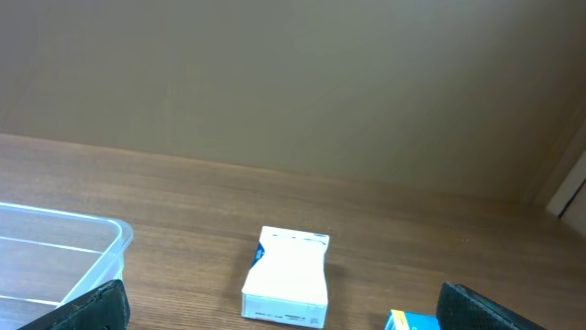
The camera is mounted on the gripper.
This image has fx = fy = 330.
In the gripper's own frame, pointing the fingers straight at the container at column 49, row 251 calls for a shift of 20.1 cm to the left and 9.4 cm down.
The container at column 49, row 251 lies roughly 26.4 cm from the fingertips.
